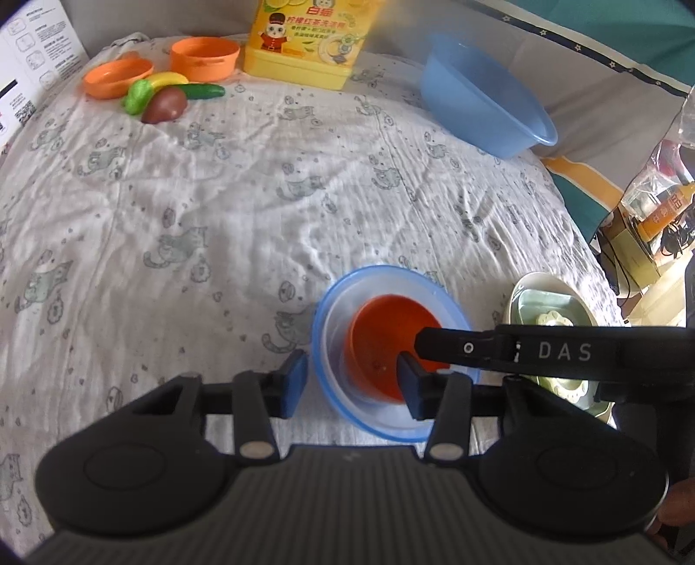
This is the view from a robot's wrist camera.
Measured in 3D, the distance from the spot at (399,294) to the spot at (285,167) is 170mm.
From where the picture was taken, the spot at (253,28) is about 302mm away.
The camera's distance to the spot at (114,235) is greater than its distance to the spot at (464,513) by 142mm.
Measured from the camera, the farther of the spot at (255,479) and the spot at (285,167) is the spot at (285,167).
The range from the camera to the spot at (399,294) is 177mm.
